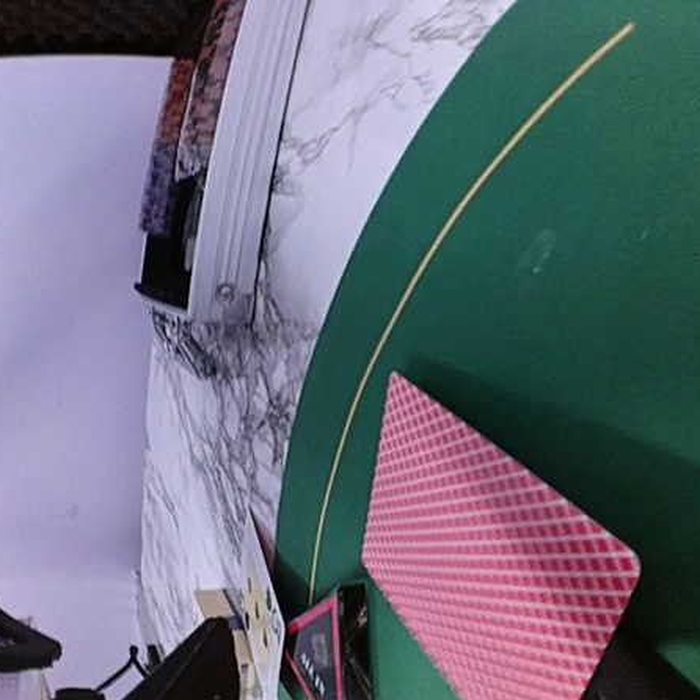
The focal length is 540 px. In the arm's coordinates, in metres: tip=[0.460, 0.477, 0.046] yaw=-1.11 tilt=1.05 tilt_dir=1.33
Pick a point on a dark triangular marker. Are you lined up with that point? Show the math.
Dark triangular marker: at (328, 639)
Going straight down, the gripper lands at: (490, 623)
Offset right in the picture ≈ -0.072 m
Offset up in the picture ≈ -0.024 m
Picture right, in the arm's axes = (cos(yaw), sin(yaw)) = (cos(-1.11), sin(-1.11)) = (0.445, -0.896)
Picture up, in the arm's axes = (-sin(yaw), cos(yaw)) = (0.896, 0.445)
Move = offset right × picture right + offset up × picture up = -0.072 × (0.445, -0.896) + (-0.024) × (0.896, 0.445) = (-0.054, 0.054) m
Target = tip + move = (0.460, 0.477) + (-0.054, 0.054) = (0.406, 0.531) m
Length of the move = √((-0.054)² + 0.054²) = 0.076 m
Lined up (within 0.02 m)? 0.076 ≥ 0.02, so no
